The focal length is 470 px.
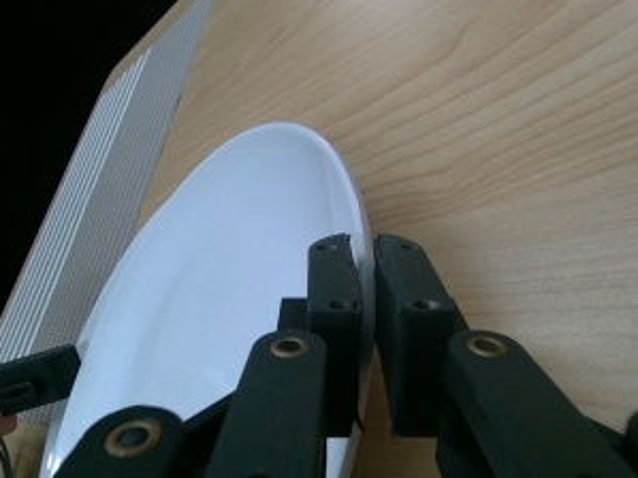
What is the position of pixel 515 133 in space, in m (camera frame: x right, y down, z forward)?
(0.062, -0.033, 0.146)

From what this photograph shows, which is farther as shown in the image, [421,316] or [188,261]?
[188,261]

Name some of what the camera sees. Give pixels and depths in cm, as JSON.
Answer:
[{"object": "plate", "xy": [225, 278], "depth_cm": 21.1}]

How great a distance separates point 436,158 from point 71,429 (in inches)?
8.10

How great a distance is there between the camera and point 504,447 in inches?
2.00

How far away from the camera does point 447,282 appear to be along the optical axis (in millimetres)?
141

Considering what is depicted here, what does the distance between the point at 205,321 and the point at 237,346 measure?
1.11 inches

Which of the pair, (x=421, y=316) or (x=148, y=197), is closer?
(x=421, y=316)

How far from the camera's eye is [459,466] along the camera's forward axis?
0.223 ft

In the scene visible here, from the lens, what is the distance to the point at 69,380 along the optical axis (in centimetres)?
23.9

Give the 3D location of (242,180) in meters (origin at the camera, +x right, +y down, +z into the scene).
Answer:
(-0.034, -0.026, 0.208)

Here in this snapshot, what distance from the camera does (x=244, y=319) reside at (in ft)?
0.631

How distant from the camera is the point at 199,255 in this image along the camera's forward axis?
8.96 inches

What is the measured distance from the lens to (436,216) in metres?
0.155

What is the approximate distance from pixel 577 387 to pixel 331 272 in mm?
65

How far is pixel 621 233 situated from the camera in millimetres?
112

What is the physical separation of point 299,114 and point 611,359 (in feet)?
0.618

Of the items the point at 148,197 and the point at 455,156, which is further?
the point at 148,197
